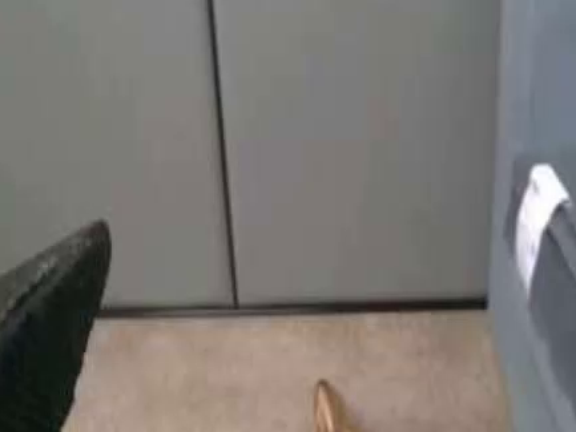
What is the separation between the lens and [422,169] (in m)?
1.010

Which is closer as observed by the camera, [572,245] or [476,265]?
[572,245]

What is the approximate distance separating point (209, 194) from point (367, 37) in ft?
1.050

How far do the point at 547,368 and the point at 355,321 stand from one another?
0.590 meters

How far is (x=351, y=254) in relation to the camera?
1077mm

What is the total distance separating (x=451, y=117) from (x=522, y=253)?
417 mm

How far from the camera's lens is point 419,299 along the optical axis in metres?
1.094

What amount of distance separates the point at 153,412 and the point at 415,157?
485mm

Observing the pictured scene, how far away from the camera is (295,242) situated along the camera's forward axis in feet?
3.541

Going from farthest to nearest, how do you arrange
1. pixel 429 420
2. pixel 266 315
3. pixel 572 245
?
pixel 266 315 → pixel 429 420 → pixel 572 245

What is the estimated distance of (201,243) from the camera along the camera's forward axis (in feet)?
3.609

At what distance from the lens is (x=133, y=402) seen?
956mm

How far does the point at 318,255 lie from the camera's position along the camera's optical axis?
1.085 m

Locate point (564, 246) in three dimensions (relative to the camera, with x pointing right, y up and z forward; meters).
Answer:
(0.218, -0.018, 0.495)

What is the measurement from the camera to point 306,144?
101.5cm

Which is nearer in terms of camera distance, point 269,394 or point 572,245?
point 572,245

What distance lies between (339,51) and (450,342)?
0.385 meters

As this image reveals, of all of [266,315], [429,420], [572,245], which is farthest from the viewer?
[266,315]

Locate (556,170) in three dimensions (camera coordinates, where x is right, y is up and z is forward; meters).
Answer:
(0.259, 0.033, 0.607)

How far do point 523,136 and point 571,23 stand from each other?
0.111m

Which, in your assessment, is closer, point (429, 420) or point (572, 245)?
point (572, 245)

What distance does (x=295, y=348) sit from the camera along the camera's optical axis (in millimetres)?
1030

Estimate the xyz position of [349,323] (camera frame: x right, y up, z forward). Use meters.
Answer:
(0.103, -0.134, 1.074)
